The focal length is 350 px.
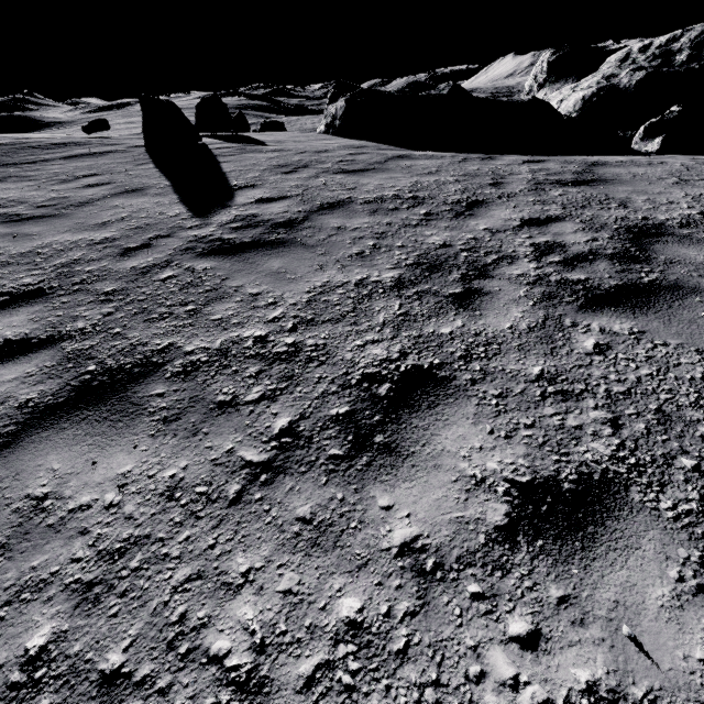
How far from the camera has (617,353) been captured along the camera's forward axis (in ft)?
8.34

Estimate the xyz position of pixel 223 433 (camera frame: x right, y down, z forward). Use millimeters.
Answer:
(-784, 501, 2152)

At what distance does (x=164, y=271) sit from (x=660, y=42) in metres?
22.8

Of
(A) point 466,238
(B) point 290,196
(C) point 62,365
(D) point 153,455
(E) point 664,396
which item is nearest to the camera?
(D) point 153,455

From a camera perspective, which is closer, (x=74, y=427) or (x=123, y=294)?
(x=74, y=427)

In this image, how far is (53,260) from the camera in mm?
4352

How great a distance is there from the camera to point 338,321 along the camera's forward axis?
10.0ft

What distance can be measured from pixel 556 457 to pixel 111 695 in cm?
217

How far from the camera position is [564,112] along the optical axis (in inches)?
625

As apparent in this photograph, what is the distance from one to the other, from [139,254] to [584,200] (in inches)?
248

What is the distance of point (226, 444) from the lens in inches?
82.1

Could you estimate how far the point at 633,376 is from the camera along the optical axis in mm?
2354

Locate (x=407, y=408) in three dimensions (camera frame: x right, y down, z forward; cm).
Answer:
(35, 36, 224)

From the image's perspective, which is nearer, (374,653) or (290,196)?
(374,653)

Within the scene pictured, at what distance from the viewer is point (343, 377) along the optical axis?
249 cm

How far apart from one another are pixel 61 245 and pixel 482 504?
5839 millimetres

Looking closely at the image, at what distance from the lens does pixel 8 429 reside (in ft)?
7.45

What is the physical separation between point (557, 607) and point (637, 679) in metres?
0.28

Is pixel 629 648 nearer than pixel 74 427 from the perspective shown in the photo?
Yes

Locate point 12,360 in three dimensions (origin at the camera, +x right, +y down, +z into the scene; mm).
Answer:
(-2749, 67, 2852)

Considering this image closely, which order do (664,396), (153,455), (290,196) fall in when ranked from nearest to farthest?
(153,455) → (664,396) → (290,196)

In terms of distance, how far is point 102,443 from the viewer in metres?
2.14

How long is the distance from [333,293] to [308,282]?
374 millimetres
